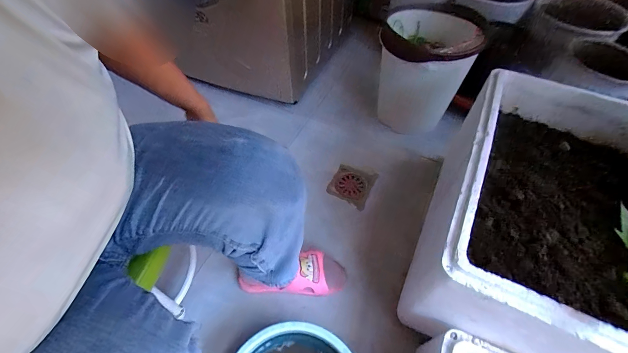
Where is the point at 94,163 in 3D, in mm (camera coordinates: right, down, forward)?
(-157, -10, 213)

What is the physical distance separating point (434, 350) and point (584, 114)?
1.838 ft

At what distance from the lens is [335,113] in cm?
98.9

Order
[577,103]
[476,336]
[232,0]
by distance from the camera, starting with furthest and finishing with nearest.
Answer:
[232,0], [577,103], [476,336]

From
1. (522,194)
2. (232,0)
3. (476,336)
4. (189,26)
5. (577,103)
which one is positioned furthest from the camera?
(189,26)

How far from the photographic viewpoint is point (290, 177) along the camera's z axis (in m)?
0.305

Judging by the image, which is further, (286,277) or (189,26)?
(189,26)

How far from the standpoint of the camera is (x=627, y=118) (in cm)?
57.8

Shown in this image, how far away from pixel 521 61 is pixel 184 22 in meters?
1.110

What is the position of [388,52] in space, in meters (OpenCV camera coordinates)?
(0.187, -0.309, 0.741)

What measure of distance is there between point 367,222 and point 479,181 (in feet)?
1.139

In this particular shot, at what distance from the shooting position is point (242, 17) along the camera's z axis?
81.3 cm

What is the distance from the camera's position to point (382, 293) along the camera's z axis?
625mm

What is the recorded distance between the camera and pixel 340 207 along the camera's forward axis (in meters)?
0.772

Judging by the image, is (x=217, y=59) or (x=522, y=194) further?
(x=217, y=59)

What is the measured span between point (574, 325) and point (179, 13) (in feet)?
3.536

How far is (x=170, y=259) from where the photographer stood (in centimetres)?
62.8

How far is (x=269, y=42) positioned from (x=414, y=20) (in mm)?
448

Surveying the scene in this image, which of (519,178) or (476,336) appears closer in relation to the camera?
(476,336)

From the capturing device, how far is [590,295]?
0.426 meters

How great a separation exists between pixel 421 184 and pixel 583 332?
0.531 metres

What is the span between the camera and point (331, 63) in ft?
3.430

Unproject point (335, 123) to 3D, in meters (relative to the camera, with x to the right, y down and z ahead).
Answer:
(0.070, -0.173, 0.978)
